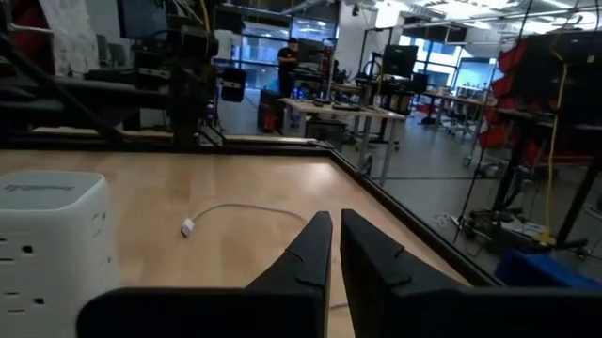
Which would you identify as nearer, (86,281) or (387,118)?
(86,281)

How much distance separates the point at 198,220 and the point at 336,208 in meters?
0.232

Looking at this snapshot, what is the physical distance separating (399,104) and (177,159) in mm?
3968

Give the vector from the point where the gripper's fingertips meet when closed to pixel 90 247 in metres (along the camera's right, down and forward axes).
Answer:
(-0.144, 0.029, 0.079)

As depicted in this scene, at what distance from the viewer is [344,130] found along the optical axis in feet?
12.437

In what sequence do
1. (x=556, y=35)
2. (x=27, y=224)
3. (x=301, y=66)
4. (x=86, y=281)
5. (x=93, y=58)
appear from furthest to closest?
(x=301, y=66) > (x=93, y=58) > (x=556, y=35) > (x=86, y=281) > (x=27, y=224)

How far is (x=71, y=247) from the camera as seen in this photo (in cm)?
17.6

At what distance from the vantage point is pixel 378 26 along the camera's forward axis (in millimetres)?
5110

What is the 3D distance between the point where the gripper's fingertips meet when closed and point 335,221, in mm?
15

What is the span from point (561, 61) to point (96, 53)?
121.62 inches

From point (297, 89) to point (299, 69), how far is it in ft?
1.540

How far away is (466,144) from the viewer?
5.108 m

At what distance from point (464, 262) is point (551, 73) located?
2.057 meters

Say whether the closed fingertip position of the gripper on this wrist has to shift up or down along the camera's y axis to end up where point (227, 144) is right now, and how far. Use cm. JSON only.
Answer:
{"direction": "up", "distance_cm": 8.5}

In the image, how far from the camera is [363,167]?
70.5 centimetres

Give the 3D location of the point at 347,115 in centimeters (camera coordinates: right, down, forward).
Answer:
(38.7, -50.1, 273.9)

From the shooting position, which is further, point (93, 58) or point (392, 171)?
point (392, 171)

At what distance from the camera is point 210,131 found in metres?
0.738

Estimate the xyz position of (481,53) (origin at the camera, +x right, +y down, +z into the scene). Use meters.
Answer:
(2.891, -1.916, 4.953)

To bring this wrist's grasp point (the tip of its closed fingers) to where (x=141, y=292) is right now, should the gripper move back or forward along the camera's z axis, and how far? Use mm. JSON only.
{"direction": "back", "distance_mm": 74}

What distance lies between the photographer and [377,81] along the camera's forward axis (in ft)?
12.427

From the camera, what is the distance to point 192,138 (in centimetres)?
71.3

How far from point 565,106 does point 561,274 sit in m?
1.173

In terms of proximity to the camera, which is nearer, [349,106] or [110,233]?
[110,233]

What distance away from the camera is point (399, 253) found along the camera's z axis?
72 millimetres

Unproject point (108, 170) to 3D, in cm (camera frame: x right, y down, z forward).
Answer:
(-36.7, -0.1, 56.9)

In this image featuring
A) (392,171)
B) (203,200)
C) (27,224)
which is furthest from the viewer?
(392,171)
